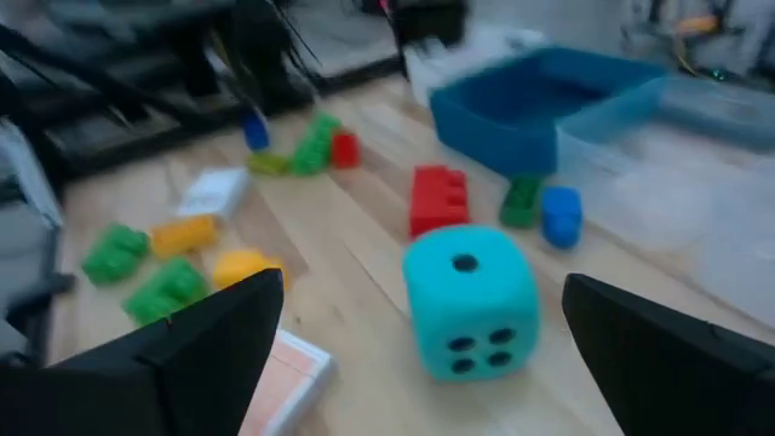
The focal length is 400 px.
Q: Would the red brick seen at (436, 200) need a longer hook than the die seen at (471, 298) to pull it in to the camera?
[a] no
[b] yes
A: [b]
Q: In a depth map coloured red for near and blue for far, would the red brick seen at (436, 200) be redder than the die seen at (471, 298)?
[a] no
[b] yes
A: [a]
